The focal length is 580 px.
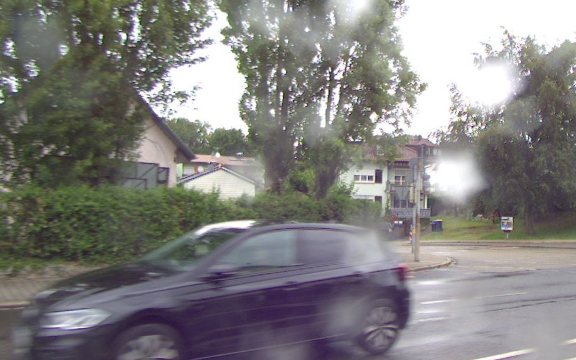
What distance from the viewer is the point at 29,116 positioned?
12126 millimetres

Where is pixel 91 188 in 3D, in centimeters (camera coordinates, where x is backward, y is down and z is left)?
(-1243, 19, 396)

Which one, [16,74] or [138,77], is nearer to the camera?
[16,74]

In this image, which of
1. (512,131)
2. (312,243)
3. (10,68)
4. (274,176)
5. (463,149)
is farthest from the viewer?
(463,149)

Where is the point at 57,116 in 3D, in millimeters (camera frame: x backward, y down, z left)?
(-11765, -1138, 4353)

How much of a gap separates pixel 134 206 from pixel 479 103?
4049 cm

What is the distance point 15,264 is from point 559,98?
41790 mm

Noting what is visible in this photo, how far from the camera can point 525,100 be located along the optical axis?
42250mm

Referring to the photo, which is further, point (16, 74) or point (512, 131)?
point (512, 131)

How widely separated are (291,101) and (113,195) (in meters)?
6.80

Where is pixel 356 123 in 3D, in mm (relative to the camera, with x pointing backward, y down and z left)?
(-17000, -1601, -2066)

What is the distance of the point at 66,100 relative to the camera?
11.6 metres

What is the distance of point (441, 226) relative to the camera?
55.2 meters

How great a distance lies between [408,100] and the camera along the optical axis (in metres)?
20.5

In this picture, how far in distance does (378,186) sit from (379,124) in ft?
138

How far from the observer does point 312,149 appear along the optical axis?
16.8m

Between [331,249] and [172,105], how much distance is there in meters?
9.58

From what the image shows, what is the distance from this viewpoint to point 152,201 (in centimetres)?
1315

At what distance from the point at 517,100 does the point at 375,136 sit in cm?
2497

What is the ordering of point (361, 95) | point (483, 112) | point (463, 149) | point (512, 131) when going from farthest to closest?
point (483, 112), point (463, 149), point (512, 131), point (361, 95)

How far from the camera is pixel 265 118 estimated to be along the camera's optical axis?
16480mm

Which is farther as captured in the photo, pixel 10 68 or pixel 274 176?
pixel 274 176

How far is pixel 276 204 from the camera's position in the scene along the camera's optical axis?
615 inches
